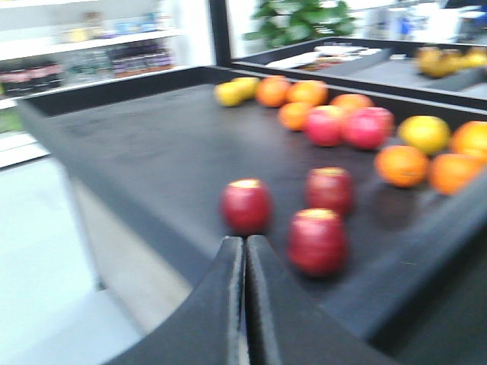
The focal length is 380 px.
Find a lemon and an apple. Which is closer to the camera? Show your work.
Lemon: at (424, 132), depth ≈ 76.2 cm
Apple: at (246, 203), depth ≈ 54.3 cm
Compare the depths: 54.3 < 76.2
Answer: apple
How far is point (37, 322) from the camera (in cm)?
136.0
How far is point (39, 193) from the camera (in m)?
2.272
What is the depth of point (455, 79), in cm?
121.2
